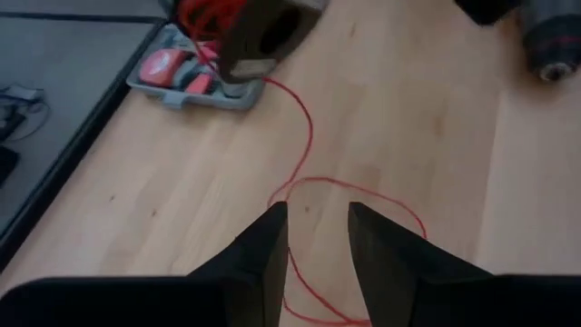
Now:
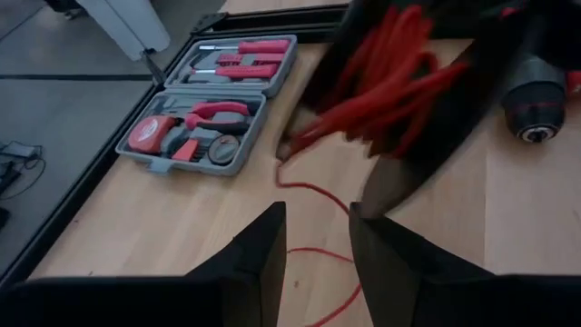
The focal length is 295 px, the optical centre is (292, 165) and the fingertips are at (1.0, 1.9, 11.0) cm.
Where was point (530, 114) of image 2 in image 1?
[551, 51]
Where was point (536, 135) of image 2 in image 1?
[555, 73]
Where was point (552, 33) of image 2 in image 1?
out of view
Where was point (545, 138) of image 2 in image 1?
[563, 76]
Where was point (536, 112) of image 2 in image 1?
[558, 48]
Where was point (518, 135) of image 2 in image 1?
[536, 74]
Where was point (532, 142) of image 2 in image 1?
[550, 80]
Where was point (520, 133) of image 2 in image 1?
[538, 71]
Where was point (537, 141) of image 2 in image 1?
[555, 79]
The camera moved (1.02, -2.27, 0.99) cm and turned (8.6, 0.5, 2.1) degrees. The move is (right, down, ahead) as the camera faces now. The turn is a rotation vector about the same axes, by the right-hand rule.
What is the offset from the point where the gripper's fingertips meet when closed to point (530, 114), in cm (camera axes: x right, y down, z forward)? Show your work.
In image 1: (551, 51)
Lens distortion: small
Corrected for the turn = (551, 51) rotated by (-8.6, -0.5, -2.1) degrees = (531, 91)
Shift in y = 91 - 114 = -23 px
Pixels from centre = 91 - 165 = -74 px
Depth = (focal length * move down - pixels from centre * move ahead) / shift = (295 * (-2.27) - (-74) * 0.99) / (-23) = (-669.65 - (-73.26)) / (-23) = -596.39 / (-23) = 25.9 cm
Right of the camera ~ 21.2 cm
Down from the camera ~ -4.6 cm
Offset = (right, down, depth) - fingertips = (21.2, -4.6, 25.9) - (1.0, 1.9, 11.0) = (20.2, -6.5, 14.9) cm
If I closed now, would that point be between the fingertips? no
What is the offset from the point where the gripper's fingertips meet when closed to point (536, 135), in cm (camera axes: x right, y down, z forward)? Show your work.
In image 1: (555, 73)
Lens distortion: small
Corrected for the turn = (555, 73) rotated by (-8.6, -0.5, -2.1) degrees = (538, 111)
Shift in y = 111 - 135 = -24 px
Pixels from centre = 111 - 165 = -54 px
Depth = (focal length * move down - pixels from centre * move ahead) / shift = (295 * (-2.27) - (-54) * 0.99) / (-24) = (-669.65 - (-53.46)) / (-24) = -616.19 / (-24) = 25.7 cm
Right of the camera ~ 21.6 cm
Down from the camera ~ -2.7 cm
Offset = (right, down, depth) - fingertips = (21.6, -2.7, 25.7) - (1.0, 1.9, 11.0) = (20.6, -4.6, 14.7) cm
If I closed now, would that point be between the fingertips? no
